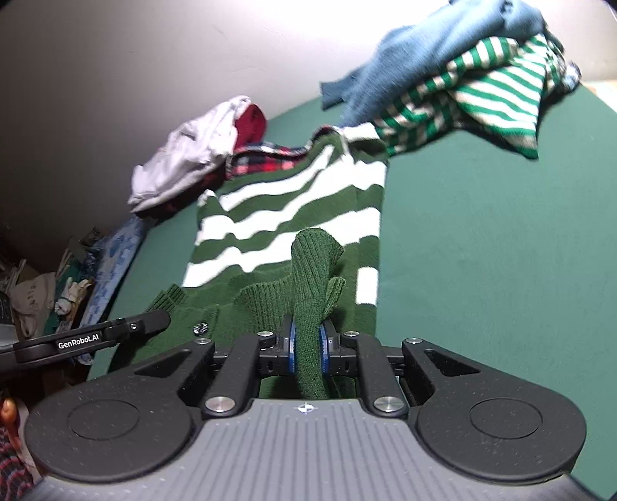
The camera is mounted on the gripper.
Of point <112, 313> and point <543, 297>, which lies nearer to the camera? point <543, 297>
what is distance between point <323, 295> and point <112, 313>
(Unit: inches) around 17.5 inches
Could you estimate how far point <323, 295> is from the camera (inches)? around 5.0 inches
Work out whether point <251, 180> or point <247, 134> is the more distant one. point <247, 134>
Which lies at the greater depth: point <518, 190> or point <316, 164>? point <316, 164>
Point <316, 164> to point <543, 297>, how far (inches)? around 9.8 inches
